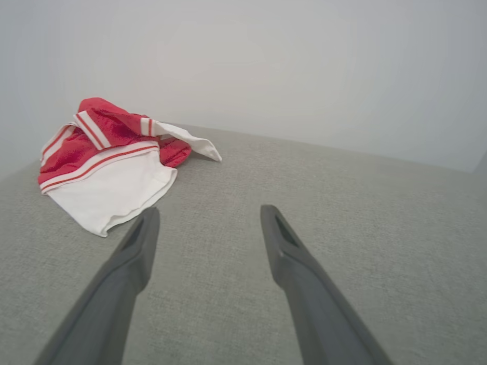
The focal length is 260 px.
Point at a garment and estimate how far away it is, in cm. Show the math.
Pixel: (110, 163)
Edges: (75, 220), (159, 121)
Apparent span = √((159 − 75)² + (220 − 121)²) = 130 px
Actual span ≈ 15.3 cm
Depth = focal length × actual span / apparent span = 260 × 15.3 / 130 = 30.6 cm
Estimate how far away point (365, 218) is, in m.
0.30
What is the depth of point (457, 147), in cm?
62.0
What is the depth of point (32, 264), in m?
0.24
